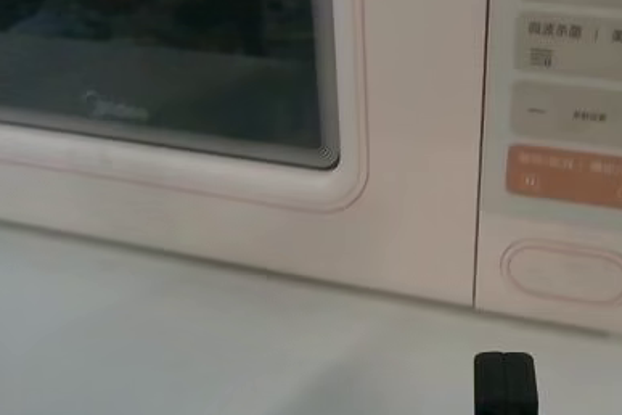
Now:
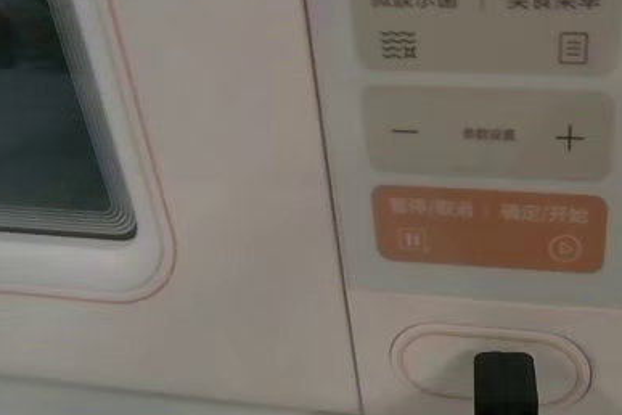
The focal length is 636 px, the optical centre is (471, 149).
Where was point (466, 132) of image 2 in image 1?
[575, 114]
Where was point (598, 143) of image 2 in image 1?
out of view
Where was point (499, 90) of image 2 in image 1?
[599, 90]
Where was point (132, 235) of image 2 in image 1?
[333, 167]
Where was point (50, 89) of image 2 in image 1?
[301, 66]
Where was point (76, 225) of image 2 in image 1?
[295, 158]
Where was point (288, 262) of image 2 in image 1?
[442, 192]
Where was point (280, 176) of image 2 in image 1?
[449, 133]
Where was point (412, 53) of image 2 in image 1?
[548, 63]
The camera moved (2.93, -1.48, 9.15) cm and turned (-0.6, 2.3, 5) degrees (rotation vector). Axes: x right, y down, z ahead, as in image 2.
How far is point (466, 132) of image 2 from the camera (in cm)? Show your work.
Match in image 1: (575, 114)
Lens distortion: small
With the camera's turn undone = (575, 114) rotated by (0.6, -2.3, -5) degrees = (545, 100)
Disparity in x = 545 - 466 = 79 px
Pixels from centre = 545 - 471 = 74 px
Depth = (focal length * move right - pixels from centre * move ahead) / disparity = (636 * 2.93 - 74 * 9.15) / 79 = (1863.48 - 677.1) / 79 = 1186.38 / 79 = 15.0 cm
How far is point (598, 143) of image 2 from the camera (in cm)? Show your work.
Match in image 1: out of view, so can't triangulate
Depth ≈ 14.2 cm
